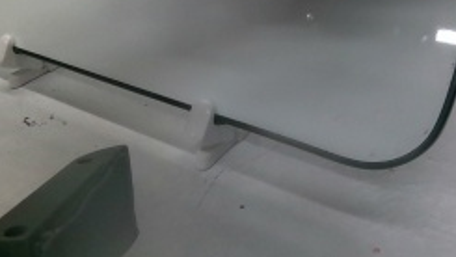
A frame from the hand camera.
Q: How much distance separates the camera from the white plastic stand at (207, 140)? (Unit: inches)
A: 7.8
